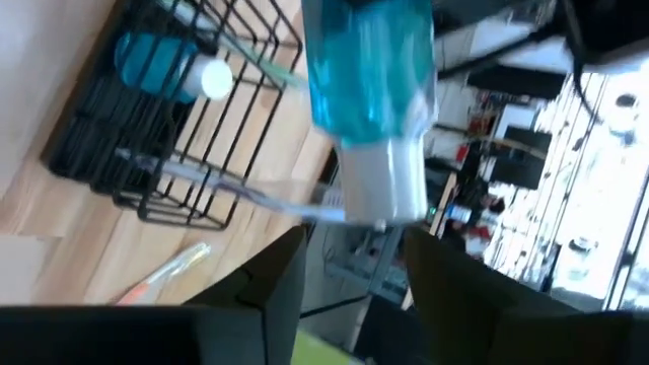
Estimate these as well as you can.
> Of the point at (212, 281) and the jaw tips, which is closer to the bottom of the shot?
The point at (212, 281)
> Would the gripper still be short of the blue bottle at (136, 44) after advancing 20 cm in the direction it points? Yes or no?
No
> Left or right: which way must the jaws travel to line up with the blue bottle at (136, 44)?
Left
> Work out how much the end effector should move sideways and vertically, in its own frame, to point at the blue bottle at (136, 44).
Left: 13.3 cm, then up: 6.6 cm
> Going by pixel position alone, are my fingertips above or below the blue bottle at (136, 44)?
Below
